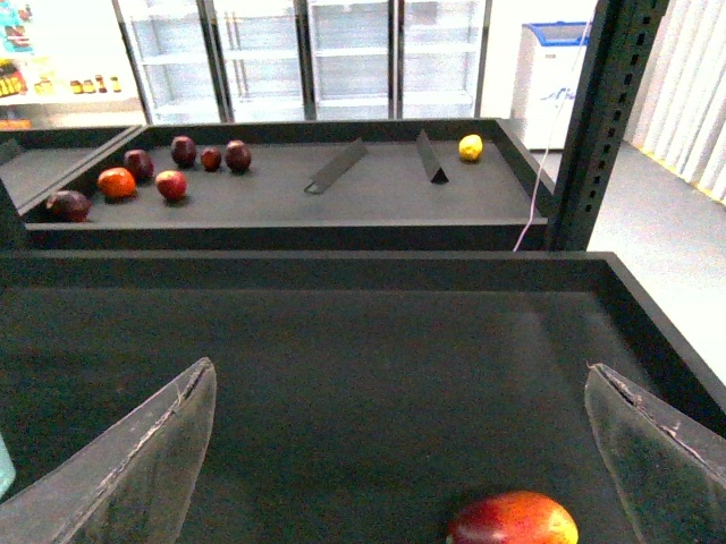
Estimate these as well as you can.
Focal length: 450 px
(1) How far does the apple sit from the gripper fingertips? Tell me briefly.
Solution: Approximately 15.5 inches.
